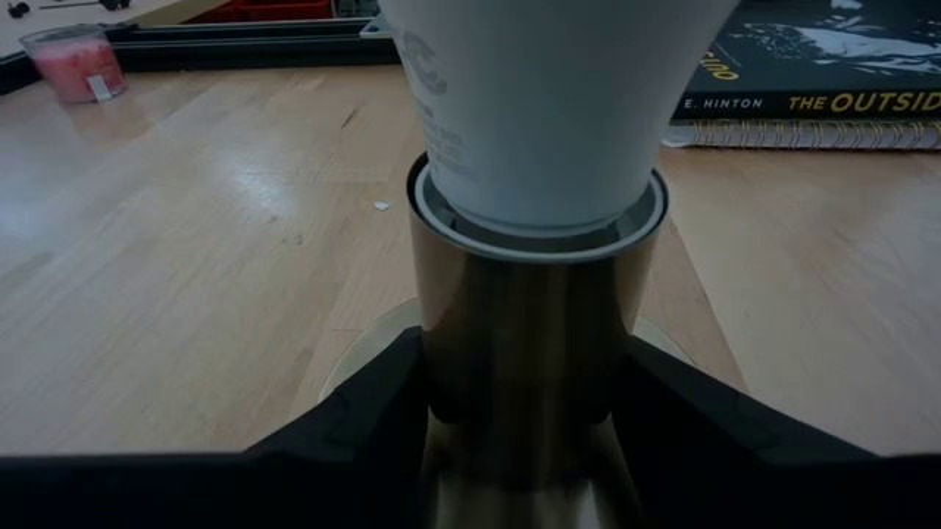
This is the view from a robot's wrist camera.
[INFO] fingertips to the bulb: 0.072 meters
